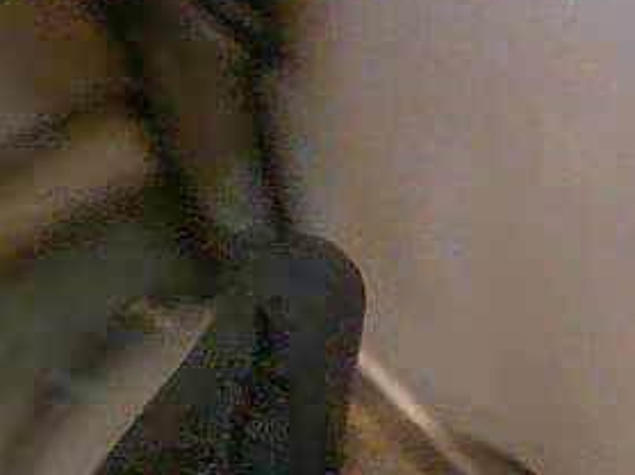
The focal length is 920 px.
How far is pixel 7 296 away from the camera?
958 mm

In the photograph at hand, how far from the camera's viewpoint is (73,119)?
898 mm

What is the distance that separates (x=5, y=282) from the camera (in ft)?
3.118

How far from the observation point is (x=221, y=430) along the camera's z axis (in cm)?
6.9

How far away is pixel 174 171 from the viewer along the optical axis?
2.852 ft

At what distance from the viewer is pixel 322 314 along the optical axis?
85mm

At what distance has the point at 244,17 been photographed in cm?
52.1

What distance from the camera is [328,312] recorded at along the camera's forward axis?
87 millimetres
